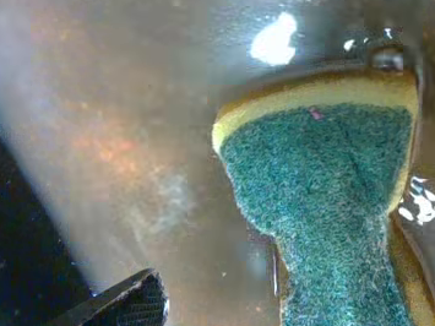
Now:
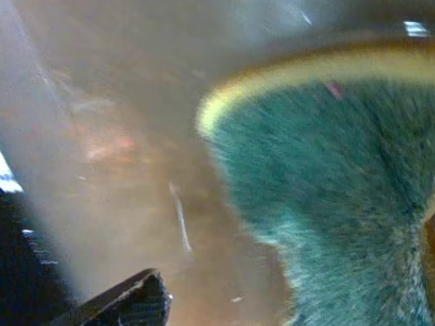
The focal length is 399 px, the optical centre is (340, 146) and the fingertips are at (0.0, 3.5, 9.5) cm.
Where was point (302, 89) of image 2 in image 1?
[291, 113]
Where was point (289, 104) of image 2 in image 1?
[282, 125]
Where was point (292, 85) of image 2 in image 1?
[283, 110]
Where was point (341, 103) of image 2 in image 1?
[321, 123]
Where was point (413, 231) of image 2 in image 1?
[380, 220]
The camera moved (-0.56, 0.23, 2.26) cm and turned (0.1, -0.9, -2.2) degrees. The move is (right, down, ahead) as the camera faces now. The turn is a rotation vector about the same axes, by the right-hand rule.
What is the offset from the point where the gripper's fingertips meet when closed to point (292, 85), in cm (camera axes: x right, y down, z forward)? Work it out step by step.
In image 1: (283, 110)
Lens distortion: too large to triangulate
Depth: about 9.6 cm
Right of the camera = (x - centre x) * depth / focal length = (292 - 340) * 9.6 / 399 = -1.2 cm
Down from the camera = (y - centre y) * depth / focal length = (85 - 146) * 9.6 / 399 = -1.5 cm
Offset = (right, down, depth) - fingertips = (-1.2, -1.5, 9.6) - (0.0, 3.5, 9.5) = (-1.2, -5.0, 0.1) cm
Would the fingertips close on that exact spot? no
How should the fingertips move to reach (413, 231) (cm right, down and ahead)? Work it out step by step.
In image 1: (380, 220)
Lens distortion: small
With the camera's turn undone = (380, 220) rotated by (-0.1, 0.9, 2.2) degrees = (383, 222)
Shift in x = 383 - 413 = -30 px
Pixels from centre = 383 - 340 = 43 px
Depth = (focal length * move right - pixels from centre * move ahead) / shift = (399 * (-0.56) - 43 * 2.26) / (-30) = (-223.44 - 97.18) / (-30) = -320.62 / (-30) = 10.7 cm
Right of the camera = (x - centre x) * depth / focal length = (413 - 340) * 10.7 / 399 = 2.0 cm
Down from the camera = (y - centre y) * depth / focal length = (231 - 146) * 10.7 / 399 = 2.3 cm
Offset = (right, down, depth) - fingertips = (2.0, 2.3, 10.7) - (0.0, 3.5, 9.5) = (2.0, -1.2, 1.2) cm
Would the fingertips close on that exact spot? no
